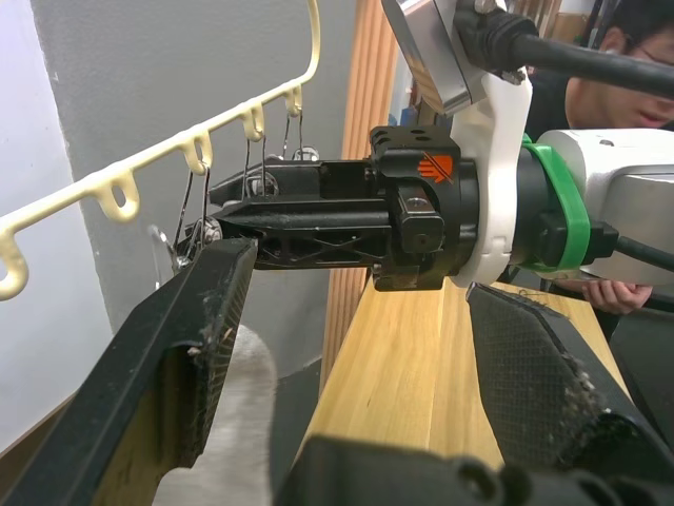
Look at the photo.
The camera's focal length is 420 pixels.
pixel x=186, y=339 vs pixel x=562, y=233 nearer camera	pixel x=186, y=339
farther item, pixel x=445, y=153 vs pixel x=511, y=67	pixel x=445, y=153
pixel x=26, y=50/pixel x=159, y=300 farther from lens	pixel x=26, y=50
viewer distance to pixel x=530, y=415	7 centimetres
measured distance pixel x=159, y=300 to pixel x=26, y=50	96 centimetres
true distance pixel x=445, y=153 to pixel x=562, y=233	5 centimetres
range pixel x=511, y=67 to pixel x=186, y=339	9 centimetres
